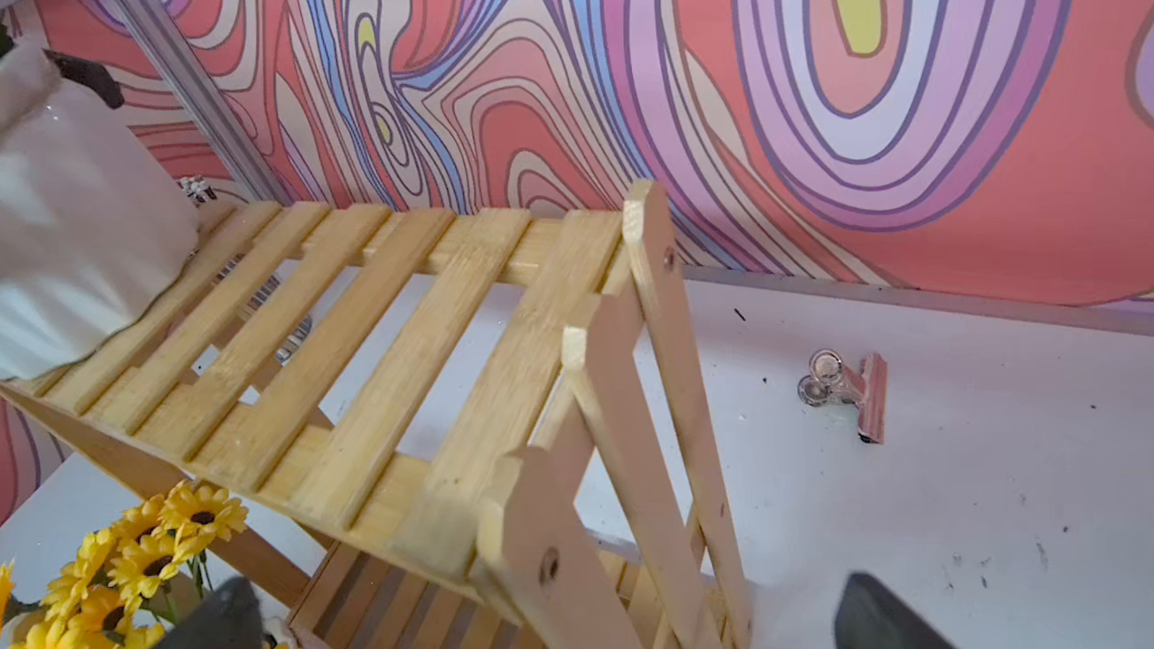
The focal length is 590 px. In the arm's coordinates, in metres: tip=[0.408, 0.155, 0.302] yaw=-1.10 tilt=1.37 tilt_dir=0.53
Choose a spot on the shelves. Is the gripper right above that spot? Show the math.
Shelves: pixel (331, 364)
Spot straight below the gripper: below the image
Error right in the image ≈ -0.070 m
Error up in the image ≈ 0.075 m
Image right, in the arm's axes = (cos(yaw), sin(yaw)) = (cos(-1.10), sin(-1.10)) = (0.454, -0.891)
Image up, in the arm's axes = (-sin(yaw), cos(yaw)) = (0.891, 0.454)
Move = error right × image right + error up × image up = -0.070 × (0.454, -0.891) + 0.075 × (0.891, 0.454) = (0.035, 0.096) m
Target = tip + move = (0.408, 0.155) + (0.035, 0.096) = (0.443, 0.251) m
Length of the move = √(0.035² + 0.096²) = 0.102 m
Lined up (within 0.02 m)? 0.102 ≥ 0.02, so no
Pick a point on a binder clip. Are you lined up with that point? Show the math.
Binder clip: pixel (850, 385)
Spot straight below the gripper: below the image
Error right in the image ≈ 0.140 m
Error up in the image ≈ 0.235 m
Image right, in the arm's axes = (cos(yaw), sin(yaw)) = (cos(-1.10), sin(-1.10)) = (0.454, -0.891)
Image up, in the arm's axes = (-sin(yaw), cos(yaw)) = (0.891, 0.454)
Move = error right × image right + error up × image up = 0.140 × (0.454, -0.891) + 0.235 × (0.891, 0.454) = (0.273, -0.018) m
Target = tip + move = (0.408, 0.155) + (0.273, -0.018) = (0.681, 0.137) m
Length of the move = √(0.273² + (-0.018)²) = 0.274 m
Lined up (within 0.02 m)? 0.274 ≥ 0.02, so no
